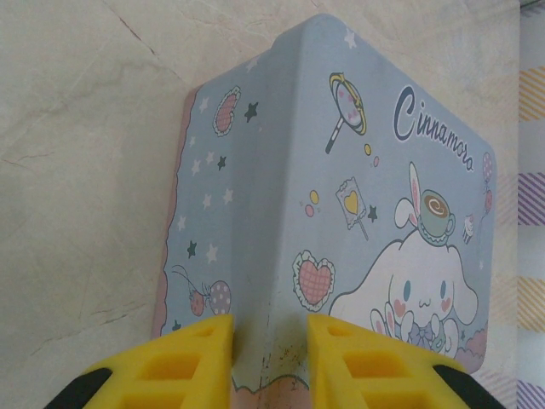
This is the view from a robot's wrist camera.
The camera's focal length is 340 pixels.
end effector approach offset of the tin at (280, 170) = 21 mm.
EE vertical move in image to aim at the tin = Up.
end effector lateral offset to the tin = Right: 3 mm.
